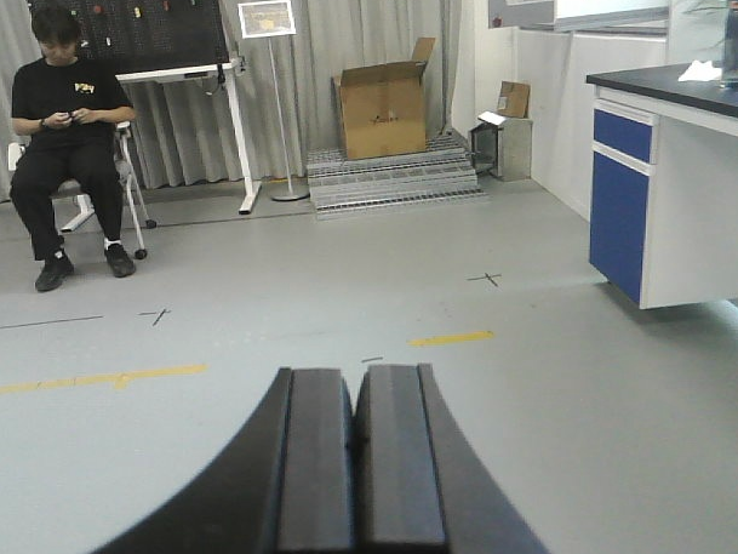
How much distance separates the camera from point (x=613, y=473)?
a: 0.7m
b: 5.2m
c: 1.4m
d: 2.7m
c
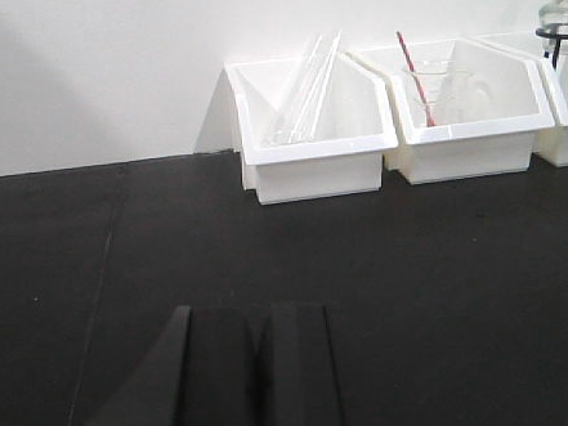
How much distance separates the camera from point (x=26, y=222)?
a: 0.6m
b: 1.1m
a
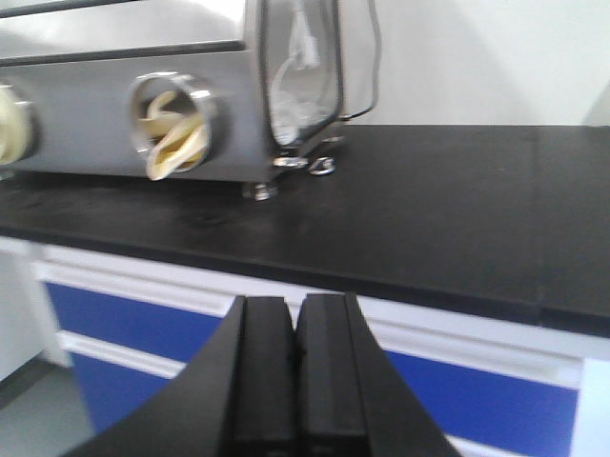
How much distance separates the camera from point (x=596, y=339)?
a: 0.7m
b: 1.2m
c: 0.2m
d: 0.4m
d
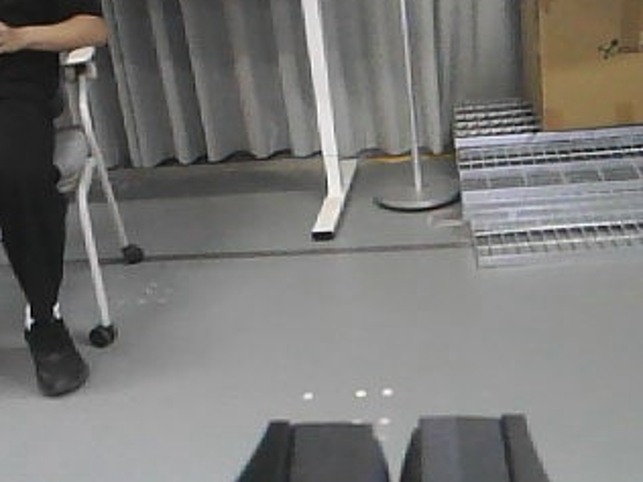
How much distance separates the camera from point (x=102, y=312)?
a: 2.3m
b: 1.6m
a
